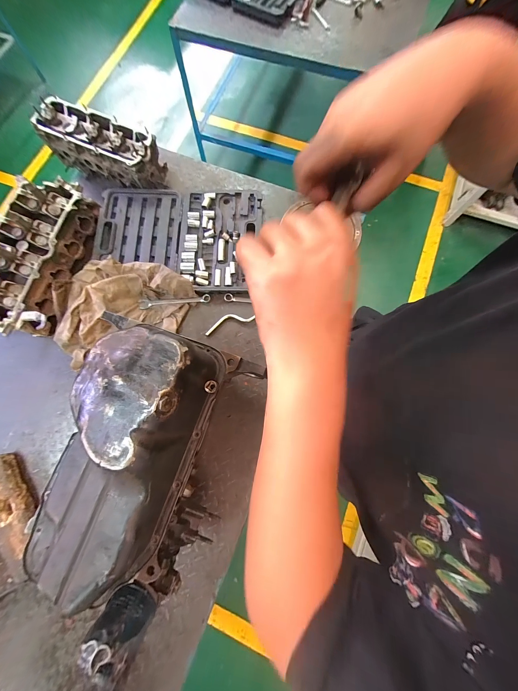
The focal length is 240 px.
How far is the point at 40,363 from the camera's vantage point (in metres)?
0.761

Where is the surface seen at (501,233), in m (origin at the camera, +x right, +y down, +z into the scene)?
(1.460, -0.674, 1.438)

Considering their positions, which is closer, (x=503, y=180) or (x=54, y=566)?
(x=503, y=180)

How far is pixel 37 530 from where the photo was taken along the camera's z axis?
1.357ft

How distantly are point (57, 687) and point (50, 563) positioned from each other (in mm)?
565

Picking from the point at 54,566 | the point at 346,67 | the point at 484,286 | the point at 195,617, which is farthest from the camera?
the point at 346,67

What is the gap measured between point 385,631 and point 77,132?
1300 mm

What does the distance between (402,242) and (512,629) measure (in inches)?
65.35

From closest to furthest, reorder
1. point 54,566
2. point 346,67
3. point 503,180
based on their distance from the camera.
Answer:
point 503,180 → point 54,566 → point 346,67

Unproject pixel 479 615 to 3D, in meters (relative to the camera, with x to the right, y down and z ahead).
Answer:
(0.130, 0.159, 0.140)

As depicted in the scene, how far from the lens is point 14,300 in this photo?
27.24 inches

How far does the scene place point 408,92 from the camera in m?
0.172

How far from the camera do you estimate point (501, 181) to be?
284 millimetres

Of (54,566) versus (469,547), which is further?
(54,566)

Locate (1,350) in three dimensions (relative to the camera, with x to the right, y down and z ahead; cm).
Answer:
(-80.5, 1.5, 74.5)

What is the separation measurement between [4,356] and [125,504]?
0.739 m

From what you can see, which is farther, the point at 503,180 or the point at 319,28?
the point at 319,28

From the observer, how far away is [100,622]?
1.175 ft

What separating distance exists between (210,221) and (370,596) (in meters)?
0.901

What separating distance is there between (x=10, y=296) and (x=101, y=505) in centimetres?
69.1

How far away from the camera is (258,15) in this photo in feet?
3.459

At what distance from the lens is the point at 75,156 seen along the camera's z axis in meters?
0.826

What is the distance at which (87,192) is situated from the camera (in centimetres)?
90.5
